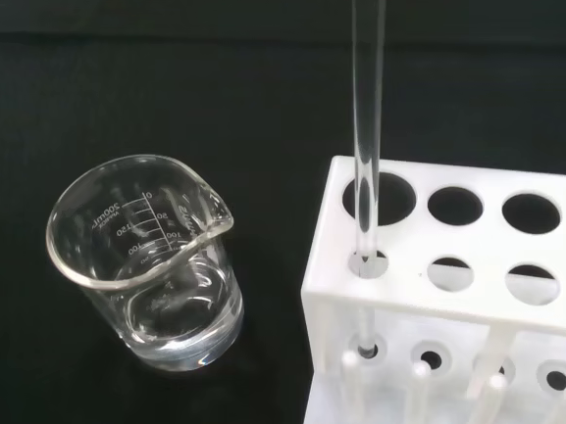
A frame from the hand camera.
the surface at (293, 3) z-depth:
484 mm
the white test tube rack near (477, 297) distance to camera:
216 mm
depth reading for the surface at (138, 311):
246 mm
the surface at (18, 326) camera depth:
332 mm
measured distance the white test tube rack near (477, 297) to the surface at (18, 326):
247 mm
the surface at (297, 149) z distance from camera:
389 mm
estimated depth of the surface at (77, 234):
263 mm
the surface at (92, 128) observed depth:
421 mm
